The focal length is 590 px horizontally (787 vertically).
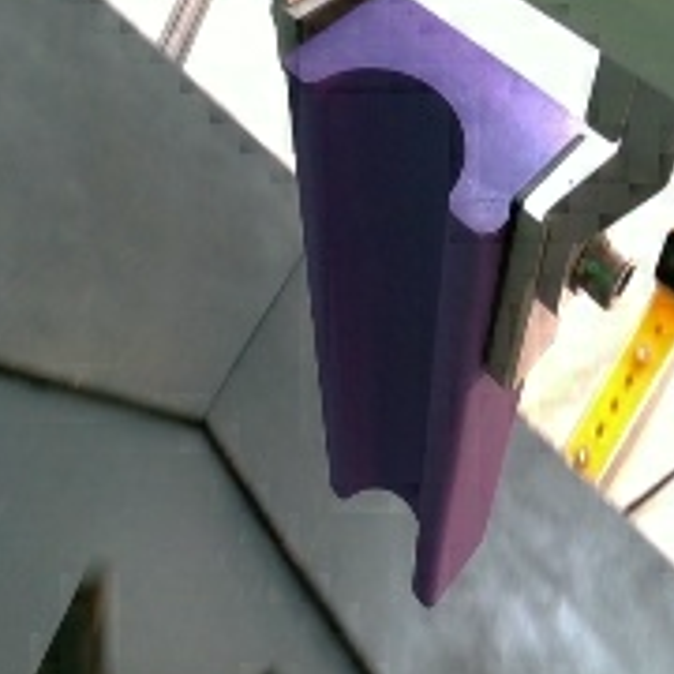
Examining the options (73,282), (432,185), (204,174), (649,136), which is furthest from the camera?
(204,174)

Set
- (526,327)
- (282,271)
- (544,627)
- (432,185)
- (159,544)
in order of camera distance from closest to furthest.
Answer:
(526,327) → (432,185) → (159,544) → (544,627) → (282,271)

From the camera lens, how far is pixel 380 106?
14.0cm

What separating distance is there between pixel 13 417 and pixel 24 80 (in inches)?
6.08

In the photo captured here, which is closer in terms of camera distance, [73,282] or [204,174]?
[73,282]

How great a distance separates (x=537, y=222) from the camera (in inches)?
4.15

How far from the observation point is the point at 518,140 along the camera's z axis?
0.397 feet

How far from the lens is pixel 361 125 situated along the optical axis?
0.469ft

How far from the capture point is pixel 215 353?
46.8 centimetres

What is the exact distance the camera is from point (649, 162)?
89 millimetres

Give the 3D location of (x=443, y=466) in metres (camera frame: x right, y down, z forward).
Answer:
(0.029, 0.026, 0.158)

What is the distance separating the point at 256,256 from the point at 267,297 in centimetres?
2.9

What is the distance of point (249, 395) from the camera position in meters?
0.467

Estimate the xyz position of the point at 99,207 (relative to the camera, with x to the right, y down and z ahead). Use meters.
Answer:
(-0.155, -0.063, 0.396)

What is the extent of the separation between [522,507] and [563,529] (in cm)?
3.0

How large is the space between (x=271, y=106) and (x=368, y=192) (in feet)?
2.315

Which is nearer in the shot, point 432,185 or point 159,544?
point 432,185

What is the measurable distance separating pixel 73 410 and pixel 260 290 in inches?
7.71

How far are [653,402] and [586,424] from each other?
6.5 centimetres

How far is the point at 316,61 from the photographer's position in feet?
0.451

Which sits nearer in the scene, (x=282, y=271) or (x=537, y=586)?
(x=537, y=586)

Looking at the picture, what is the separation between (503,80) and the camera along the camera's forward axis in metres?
0.132

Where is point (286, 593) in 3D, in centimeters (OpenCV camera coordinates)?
(-3.1, 12.0, 36.3)
